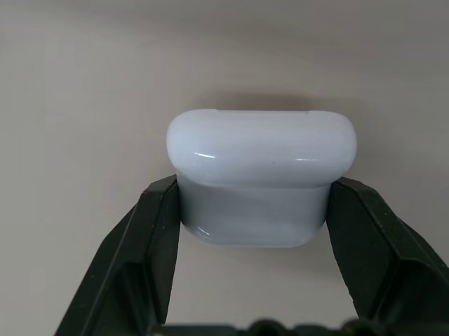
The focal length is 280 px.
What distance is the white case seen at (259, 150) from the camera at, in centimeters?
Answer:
About 7.4 centimeters.
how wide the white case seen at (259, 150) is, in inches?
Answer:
About 1.8 inches.
